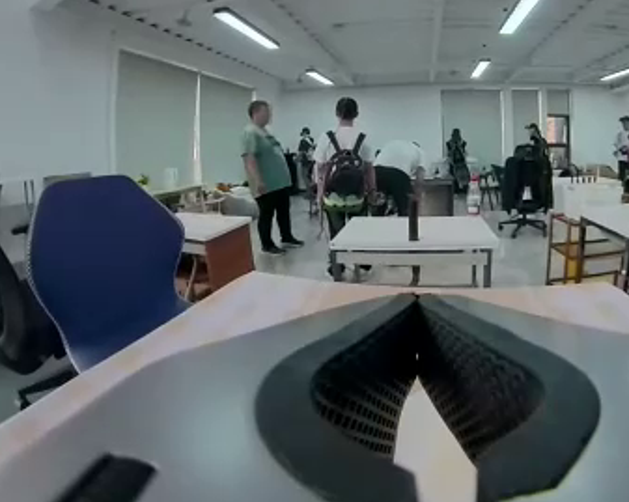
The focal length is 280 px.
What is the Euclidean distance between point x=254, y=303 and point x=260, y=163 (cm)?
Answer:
about 254.9 centimetres
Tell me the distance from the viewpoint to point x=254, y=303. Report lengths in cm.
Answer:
about 44.0 centimetres
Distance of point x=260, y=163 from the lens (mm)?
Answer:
about 2776 millimetres
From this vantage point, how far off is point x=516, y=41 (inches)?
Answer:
about 103.9 inches
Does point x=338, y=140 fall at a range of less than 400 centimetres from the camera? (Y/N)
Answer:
Y
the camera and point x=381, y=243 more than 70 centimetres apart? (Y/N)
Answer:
Y
